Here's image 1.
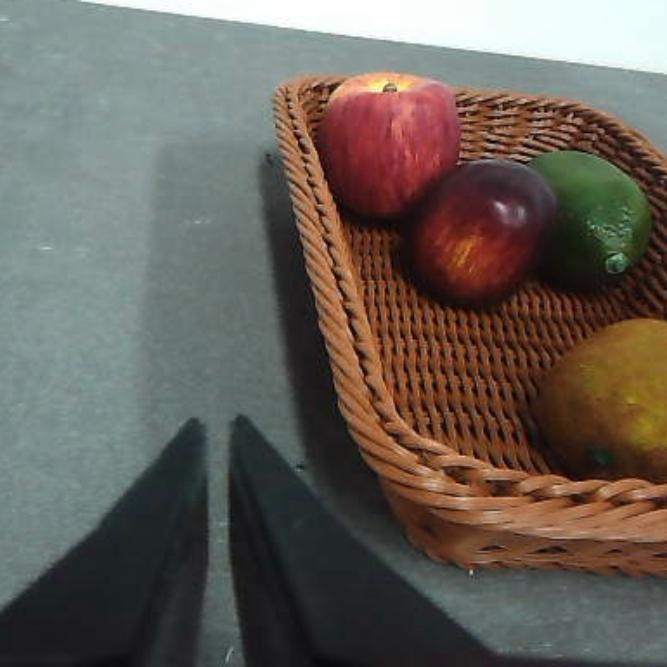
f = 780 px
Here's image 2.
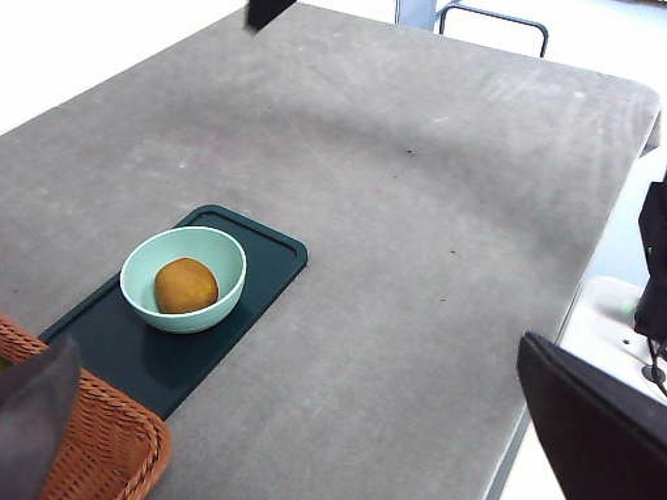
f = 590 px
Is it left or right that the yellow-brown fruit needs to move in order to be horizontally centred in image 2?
Right
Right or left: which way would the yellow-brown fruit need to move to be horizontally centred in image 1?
Left
